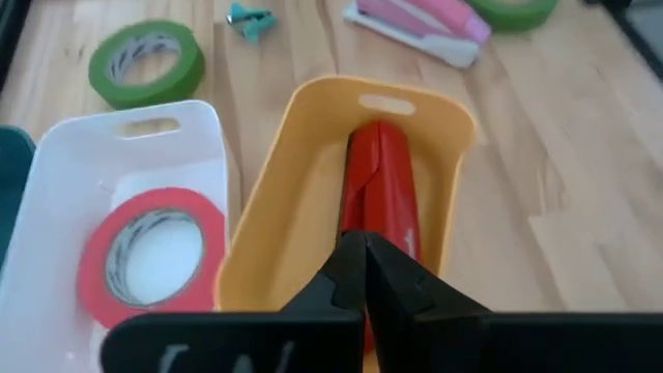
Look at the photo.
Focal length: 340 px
By my estimate, the spot at pixel (x=280, y=90) is 0.373 metres from the camera.
In this photo, of the spot at pixel (x=77, y=121) and the spot at pixel (x=86, y=93), the more distant one is the spot at pixel (x=86, y=93).
Of the spot at pixel (x=414, y=224) and the spot at pixel (x=164, y=27), the more distant from the viewpoint is the spot at pixel (x=164, y=27).
The photo places the spot at pixel (x=611, y=293) at a depth of 0.271 metres.
Along the camera's viewing axis, the spot at pixel (x=416, y=16) is 0.353 metres out.
A straight line from the spot at pixel (x=86, y=93) to the spot at pixel (x=414, y=224) would be 0.396 metres long.
